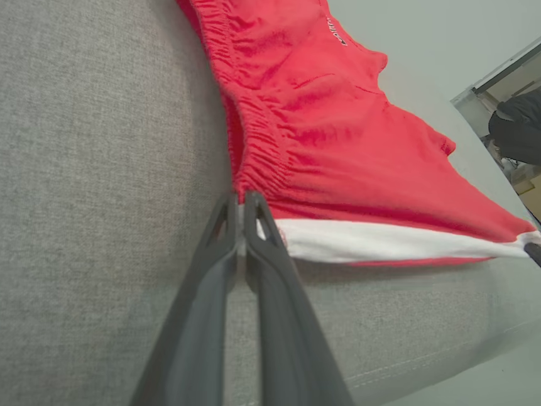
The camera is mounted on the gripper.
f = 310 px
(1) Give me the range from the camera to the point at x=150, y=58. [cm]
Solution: 15.9
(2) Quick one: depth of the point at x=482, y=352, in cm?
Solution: 27.1
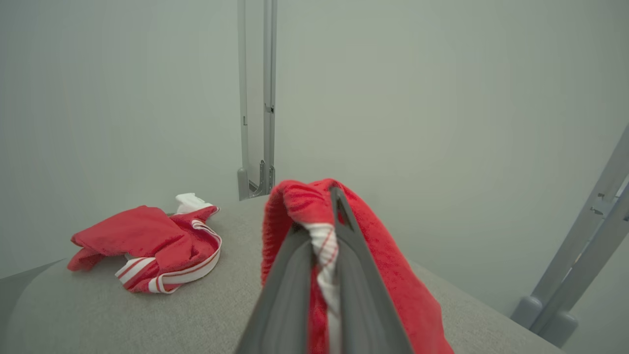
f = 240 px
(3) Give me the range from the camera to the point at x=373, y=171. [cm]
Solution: 75.2
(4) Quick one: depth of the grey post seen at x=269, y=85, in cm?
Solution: 100.9
